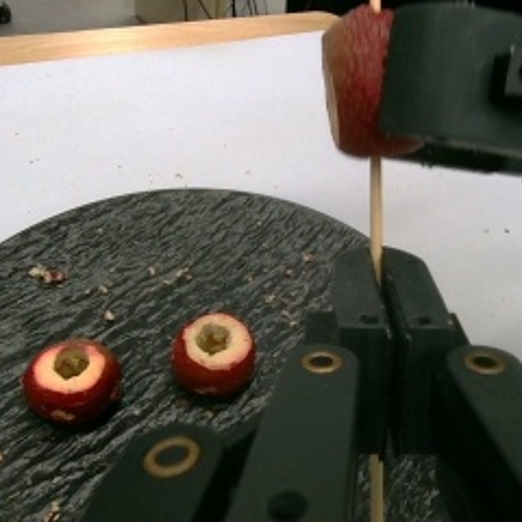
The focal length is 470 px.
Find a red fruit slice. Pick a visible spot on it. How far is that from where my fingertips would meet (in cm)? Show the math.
Where the fingertips would meet: pixel (366, 292), depth ≈ 11.4 cm
Red fruit slice: pixel (212, 344), depth ≈ 17.9 cm
Forward = object depth - fingertip depth = 17.9 - 11.4 = 6.5 cm
Right of the fingertips ≈ -5.3 cm
Down from the fingertips ≈ 2.4 cm
Straight-line distance = √(forward² + right² + down²) = √(6.5² + (-5.3)² + 2.4²) = 8.7 cm
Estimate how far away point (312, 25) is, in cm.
51.0
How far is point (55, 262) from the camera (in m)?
0.199
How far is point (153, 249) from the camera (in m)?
0.219
